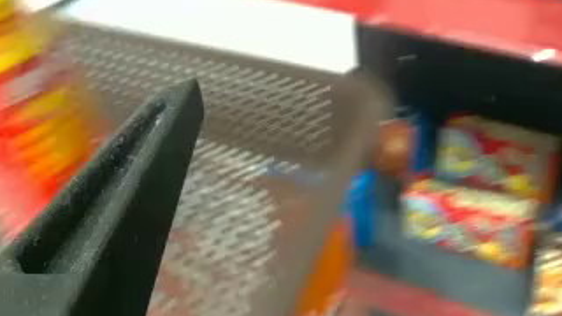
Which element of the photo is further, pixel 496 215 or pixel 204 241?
pixel 496 215

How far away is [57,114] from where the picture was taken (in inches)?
10.98

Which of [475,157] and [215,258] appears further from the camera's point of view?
[475,157]

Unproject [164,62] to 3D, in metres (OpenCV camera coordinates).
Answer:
(-0.081, -0.069, 0.432)

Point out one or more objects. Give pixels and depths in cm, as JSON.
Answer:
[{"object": "cart", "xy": [257, 113], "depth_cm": 41.7}]

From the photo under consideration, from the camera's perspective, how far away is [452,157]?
2.117 feet

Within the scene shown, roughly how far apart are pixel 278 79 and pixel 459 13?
5.17 inches

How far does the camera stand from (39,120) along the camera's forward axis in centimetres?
27.3

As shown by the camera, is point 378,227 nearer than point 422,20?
No

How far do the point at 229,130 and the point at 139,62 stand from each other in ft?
0.266

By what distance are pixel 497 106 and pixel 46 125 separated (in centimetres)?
51.4

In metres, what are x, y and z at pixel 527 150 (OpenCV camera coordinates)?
(0.268, -0.008, 0.594)

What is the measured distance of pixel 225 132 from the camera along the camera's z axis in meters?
0.435

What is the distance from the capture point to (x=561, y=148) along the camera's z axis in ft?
1.917

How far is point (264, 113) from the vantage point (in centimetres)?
41.5

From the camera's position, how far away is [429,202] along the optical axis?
638 millimetres

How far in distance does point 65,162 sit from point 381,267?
0.455 meters

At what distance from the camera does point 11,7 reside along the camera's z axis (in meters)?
0.249
